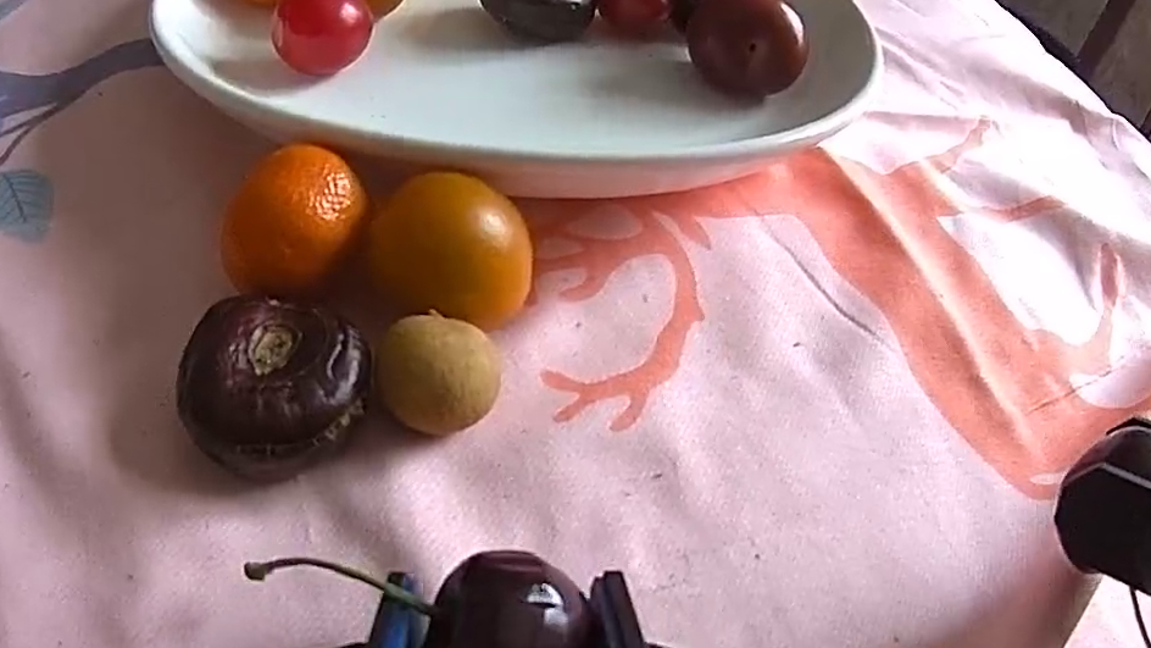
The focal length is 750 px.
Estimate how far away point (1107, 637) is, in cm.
12.5
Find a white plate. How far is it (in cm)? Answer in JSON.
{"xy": [501, 115], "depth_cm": 21.4}
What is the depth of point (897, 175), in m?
0.224
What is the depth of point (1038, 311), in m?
0.192
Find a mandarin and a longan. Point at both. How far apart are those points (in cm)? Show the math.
Mandarin: pixel (293, 217), depth ≈ 15.0 cm
Longan: pixel (438, 371), depth ≈ 14.4 cm
Difference in the image plane ≈ 4.6 cm
Depth difference = 15.0 - 14.4 = 0.6 cm
Distance = sqrt(difference in the image plane^2 + depth difference^2) = sqrt(4.6^2 + 0.6^2) = 4.6 cm
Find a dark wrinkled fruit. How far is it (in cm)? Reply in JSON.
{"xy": [271, 383], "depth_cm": 13.9}
